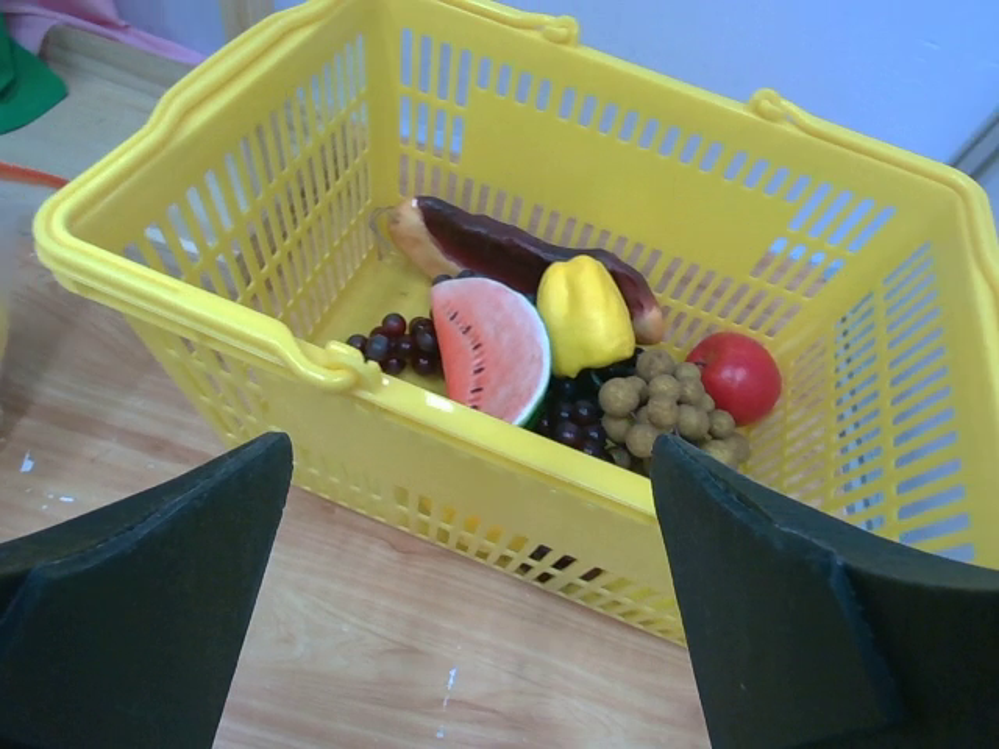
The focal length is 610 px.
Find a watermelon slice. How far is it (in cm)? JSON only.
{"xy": [494, 342], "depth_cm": 43.2}
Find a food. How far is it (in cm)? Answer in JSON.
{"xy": [581, 305], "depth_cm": 45.0}
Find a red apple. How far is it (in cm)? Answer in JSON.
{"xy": [740, 375], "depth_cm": 48.5}
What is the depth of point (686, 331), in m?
0.55
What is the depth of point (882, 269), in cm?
43.7
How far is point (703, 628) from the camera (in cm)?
11.4
